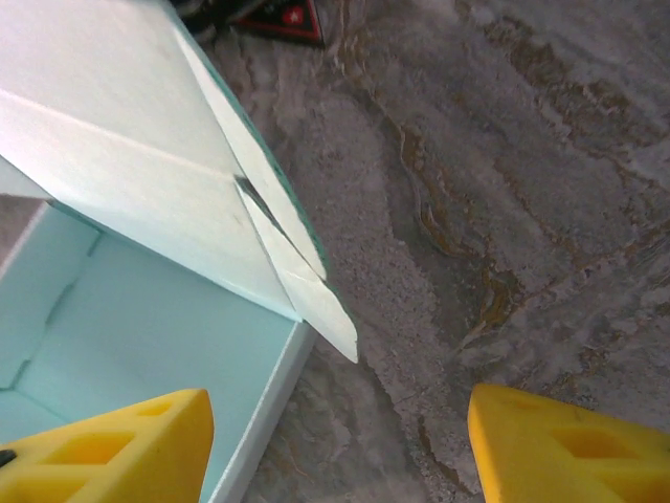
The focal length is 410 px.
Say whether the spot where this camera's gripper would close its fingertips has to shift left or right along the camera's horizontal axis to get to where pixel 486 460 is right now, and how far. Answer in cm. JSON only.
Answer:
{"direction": "right", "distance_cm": 3.0}

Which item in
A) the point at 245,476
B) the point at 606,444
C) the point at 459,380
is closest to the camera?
the point at 606,444

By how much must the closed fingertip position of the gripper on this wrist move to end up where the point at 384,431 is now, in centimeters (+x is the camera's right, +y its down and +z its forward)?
(2.2, 5.1, 10.4)

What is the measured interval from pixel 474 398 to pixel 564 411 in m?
0.019

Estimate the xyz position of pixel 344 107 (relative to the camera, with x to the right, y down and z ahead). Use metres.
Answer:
(0.005, -0.089, 0.252)

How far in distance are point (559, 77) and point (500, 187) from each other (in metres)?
0.081

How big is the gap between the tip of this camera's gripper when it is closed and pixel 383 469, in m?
0.122

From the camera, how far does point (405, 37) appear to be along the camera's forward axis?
26.2 centimetres

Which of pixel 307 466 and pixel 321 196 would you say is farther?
pixel 321 196

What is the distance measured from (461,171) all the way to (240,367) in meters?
0.162

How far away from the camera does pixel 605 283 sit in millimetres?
205

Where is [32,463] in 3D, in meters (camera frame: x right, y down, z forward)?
(-0.046, 0.032, 0.061)

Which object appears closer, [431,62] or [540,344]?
[540,344]

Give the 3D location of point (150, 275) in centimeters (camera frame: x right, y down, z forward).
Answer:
(-10.8, 1.3, 23.6)

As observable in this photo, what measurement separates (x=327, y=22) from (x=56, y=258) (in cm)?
22.2

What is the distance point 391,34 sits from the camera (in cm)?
26.4

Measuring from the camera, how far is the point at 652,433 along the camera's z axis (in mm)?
68

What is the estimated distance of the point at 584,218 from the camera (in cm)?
21.5

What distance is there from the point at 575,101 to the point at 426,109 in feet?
0.279

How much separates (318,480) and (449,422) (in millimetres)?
69

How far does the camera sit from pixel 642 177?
21.8 centimetres

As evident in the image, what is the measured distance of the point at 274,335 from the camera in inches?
8.54

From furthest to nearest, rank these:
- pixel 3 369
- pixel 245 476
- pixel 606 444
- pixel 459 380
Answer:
pixel 3 369, pixel 459 380, pixel 245 476, pixel 606 444

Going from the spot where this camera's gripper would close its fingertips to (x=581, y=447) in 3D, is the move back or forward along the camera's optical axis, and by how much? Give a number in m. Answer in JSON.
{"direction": "back", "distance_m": 0.021}

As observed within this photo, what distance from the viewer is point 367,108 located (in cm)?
25.0

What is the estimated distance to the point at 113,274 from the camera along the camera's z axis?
0.782ft

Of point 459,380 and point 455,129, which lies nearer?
point 459,380
